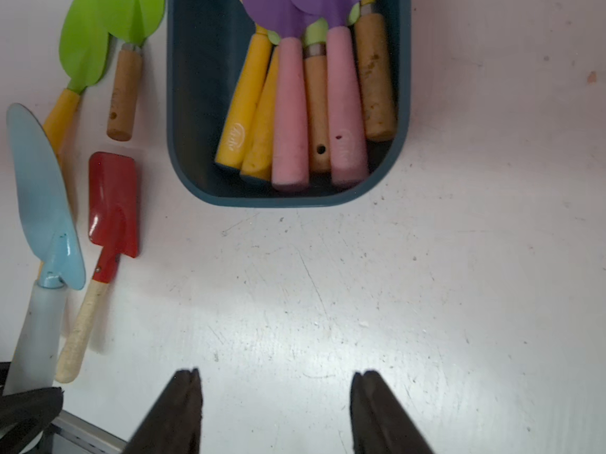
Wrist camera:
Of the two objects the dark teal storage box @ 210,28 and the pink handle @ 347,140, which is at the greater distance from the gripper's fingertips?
dark teal storage box
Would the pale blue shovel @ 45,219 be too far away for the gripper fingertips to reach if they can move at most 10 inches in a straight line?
no
